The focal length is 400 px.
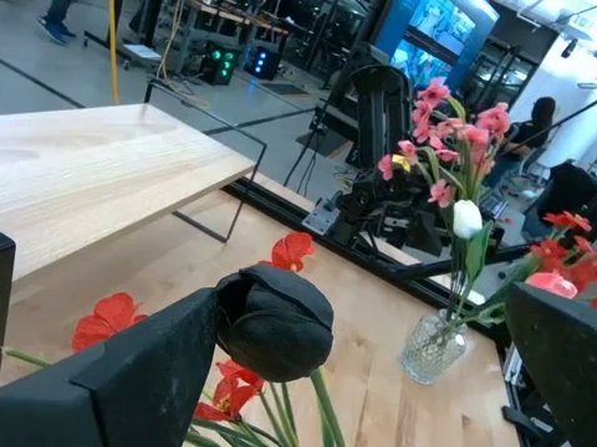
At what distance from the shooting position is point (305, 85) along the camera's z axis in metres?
4.736

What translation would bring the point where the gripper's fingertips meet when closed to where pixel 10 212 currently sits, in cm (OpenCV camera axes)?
(-22.8, -2.8, 19.9)

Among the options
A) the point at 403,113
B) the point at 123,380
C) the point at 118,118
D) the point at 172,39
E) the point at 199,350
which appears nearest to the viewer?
the point at 123,380

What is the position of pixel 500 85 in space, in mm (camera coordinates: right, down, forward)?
(2021, -1387, 3900)

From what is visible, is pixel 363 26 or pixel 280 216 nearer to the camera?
pixel 280 216

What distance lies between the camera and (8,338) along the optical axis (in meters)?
0.384

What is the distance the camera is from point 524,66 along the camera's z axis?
382.6 cm

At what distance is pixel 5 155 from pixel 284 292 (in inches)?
14.46

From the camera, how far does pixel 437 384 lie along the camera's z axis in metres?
0.569

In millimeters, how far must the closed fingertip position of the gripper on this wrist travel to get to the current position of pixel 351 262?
685

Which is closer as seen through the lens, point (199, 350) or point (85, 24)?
point (199, 350)

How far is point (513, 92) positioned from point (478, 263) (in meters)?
4.136

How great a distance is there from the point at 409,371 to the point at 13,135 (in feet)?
1.799

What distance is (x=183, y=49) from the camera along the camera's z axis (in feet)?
14.154

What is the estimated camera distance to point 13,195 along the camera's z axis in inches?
12.79

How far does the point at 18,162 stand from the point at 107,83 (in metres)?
3.474

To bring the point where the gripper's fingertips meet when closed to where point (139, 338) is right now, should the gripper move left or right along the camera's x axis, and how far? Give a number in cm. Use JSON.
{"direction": "left", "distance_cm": 4.7}

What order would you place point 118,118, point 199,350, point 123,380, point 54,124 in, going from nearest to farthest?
point 123,380
point 199,350
point 54,124
point 118,118

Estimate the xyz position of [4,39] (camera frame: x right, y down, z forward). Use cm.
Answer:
(-231.9, -146.0, 331.7)

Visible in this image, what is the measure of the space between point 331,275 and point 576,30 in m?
4.360

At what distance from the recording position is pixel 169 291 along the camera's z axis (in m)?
0.521

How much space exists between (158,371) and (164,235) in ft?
1.871

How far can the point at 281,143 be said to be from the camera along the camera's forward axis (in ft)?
12.891

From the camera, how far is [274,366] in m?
0.111

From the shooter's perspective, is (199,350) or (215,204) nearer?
(199,350)

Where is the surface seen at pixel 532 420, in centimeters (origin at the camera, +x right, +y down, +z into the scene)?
(34.2, 28.8, 55.9)

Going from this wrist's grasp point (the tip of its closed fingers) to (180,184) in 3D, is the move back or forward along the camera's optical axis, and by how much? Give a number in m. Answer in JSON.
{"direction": "forward", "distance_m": 0.345}
